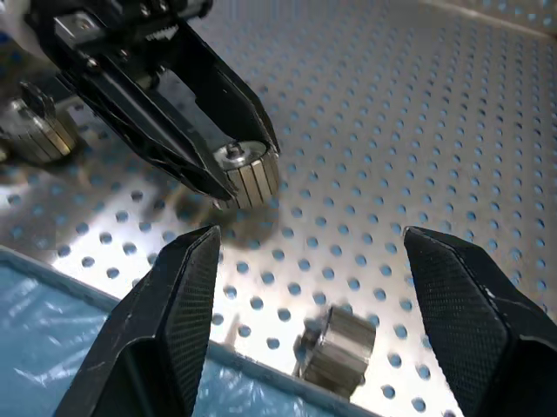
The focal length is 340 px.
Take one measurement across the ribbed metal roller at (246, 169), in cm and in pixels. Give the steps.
Physical size ≈ 3.5 cm
Opposite edges: (244, 142), (250, 207)
Apparent size = √((250 − 244)² + (207 − 142)²) = 65 px
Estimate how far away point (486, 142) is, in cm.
25.5
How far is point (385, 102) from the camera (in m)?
0.265
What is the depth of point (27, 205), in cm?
19.1
